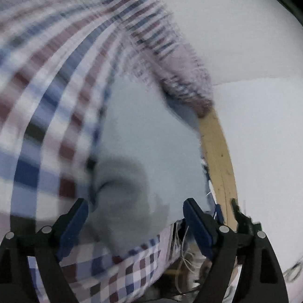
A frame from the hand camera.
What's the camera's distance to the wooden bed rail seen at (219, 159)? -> Around 102.5 centimetres.
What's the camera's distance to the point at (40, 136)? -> Around 10.9 centimetres.
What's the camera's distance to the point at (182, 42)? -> Around 61.9 centimetres.
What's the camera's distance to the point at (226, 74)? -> Around 120.7 centimetres.
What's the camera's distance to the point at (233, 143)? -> Around 106.2 centimetres.
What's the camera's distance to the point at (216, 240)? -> Around 6.4 centimetres.
